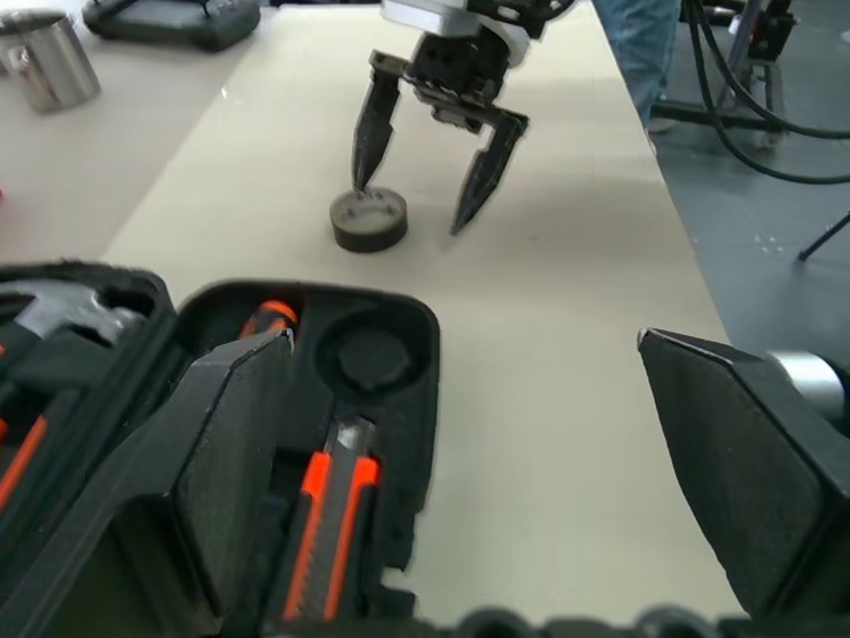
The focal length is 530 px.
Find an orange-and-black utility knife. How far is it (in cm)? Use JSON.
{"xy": [316, 590], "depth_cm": 18.2}
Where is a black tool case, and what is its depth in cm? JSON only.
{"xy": [173, 499], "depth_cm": 5.8}
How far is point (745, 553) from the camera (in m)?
0.071
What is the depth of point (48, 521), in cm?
19.3
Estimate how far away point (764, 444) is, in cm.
6.7
